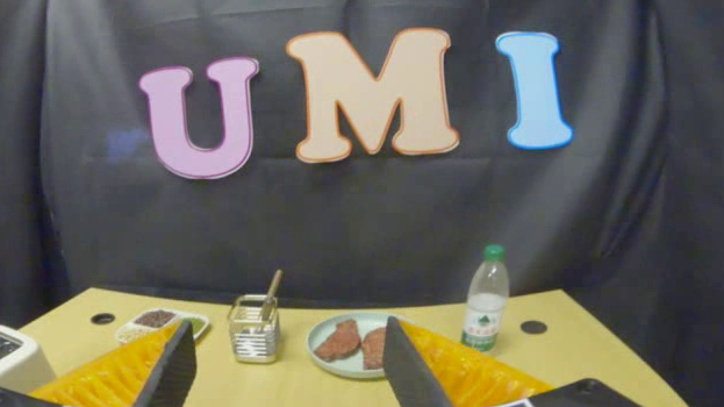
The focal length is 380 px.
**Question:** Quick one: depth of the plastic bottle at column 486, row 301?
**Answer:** 53.9 centimetres

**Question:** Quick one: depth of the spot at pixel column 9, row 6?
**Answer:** 58.0 centimetres

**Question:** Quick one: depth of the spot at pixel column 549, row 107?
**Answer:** 82.7 centimetres

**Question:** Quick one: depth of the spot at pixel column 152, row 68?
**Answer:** 78.5 centimetres

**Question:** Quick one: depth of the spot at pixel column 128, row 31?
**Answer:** 77.0 centimetres

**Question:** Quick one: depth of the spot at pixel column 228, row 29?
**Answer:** 77.8 centimetres

